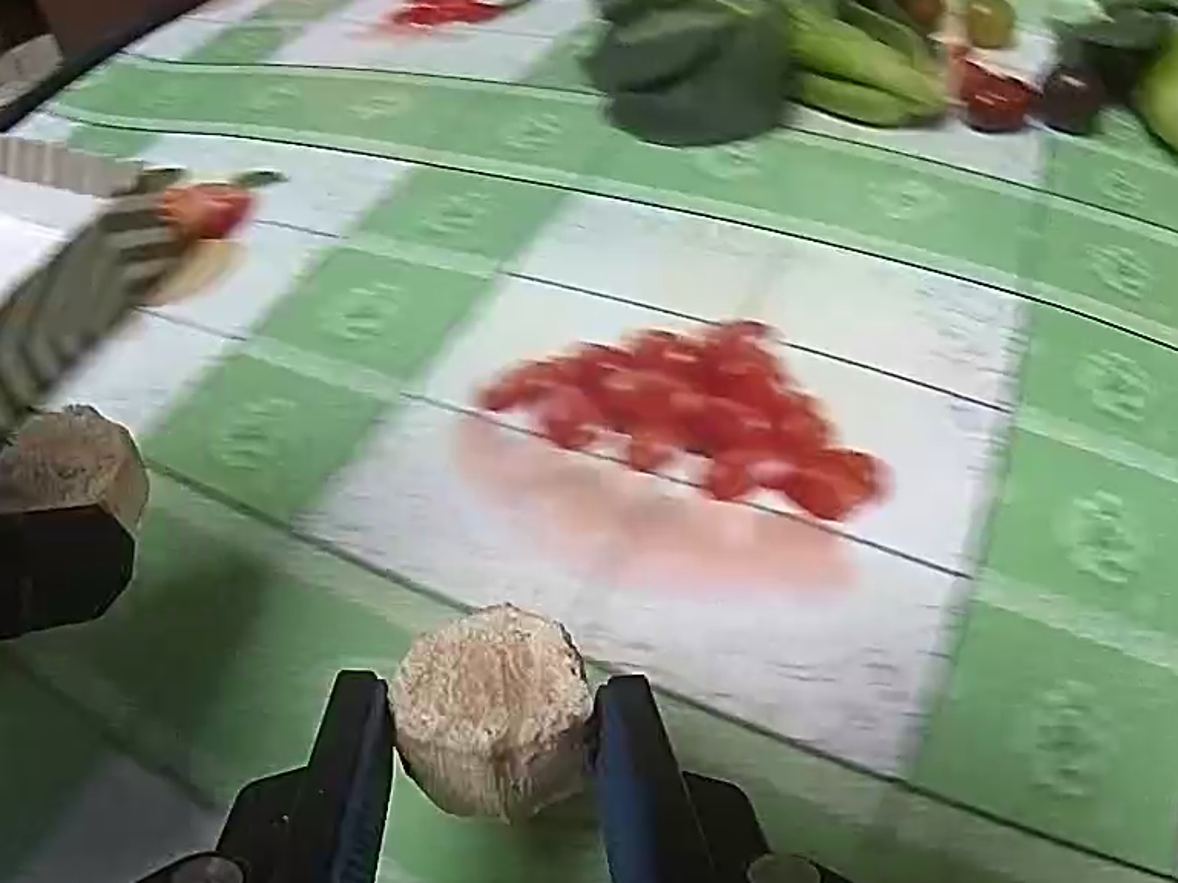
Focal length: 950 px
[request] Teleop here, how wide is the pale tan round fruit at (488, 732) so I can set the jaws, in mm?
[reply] Roughly 25mm
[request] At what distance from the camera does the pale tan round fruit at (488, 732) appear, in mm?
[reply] Roughly 110mm
